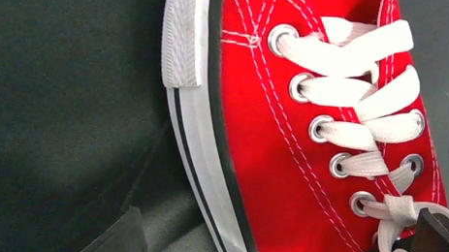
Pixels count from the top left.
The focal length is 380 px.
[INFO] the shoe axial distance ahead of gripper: 37 mm.
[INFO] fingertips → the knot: 47 mm.
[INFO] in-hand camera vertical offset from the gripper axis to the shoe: 12 mm up.
